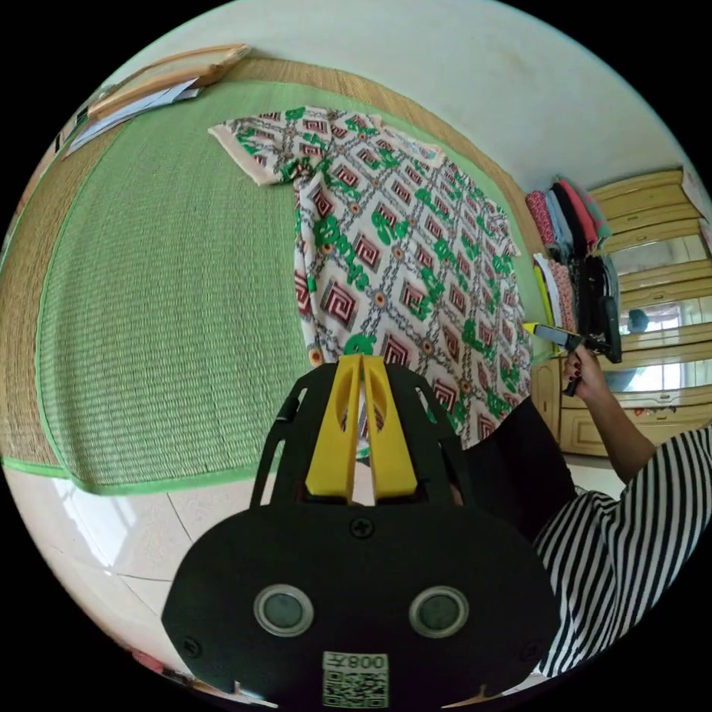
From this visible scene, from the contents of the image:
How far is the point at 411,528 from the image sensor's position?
44mm

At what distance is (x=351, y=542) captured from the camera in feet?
0.136

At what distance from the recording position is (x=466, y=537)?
0.130 ft

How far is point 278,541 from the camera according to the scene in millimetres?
41

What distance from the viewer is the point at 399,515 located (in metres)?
0.047

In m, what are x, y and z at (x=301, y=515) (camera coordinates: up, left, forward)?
(-0.043, 0.015, 0.047)

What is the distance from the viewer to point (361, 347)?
25.1 centimetres

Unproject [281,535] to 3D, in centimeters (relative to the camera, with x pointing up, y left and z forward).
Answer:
(-4.6, 2.0, 4.2)

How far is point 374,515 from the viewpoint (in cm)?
4.8

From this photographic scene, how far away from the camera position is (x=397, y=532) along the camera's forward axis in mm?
43

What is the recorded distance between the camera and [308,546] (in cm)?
4.0

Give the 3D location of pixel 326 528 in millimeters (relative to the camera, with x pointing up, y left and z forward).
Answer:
(-44, 8, 45)
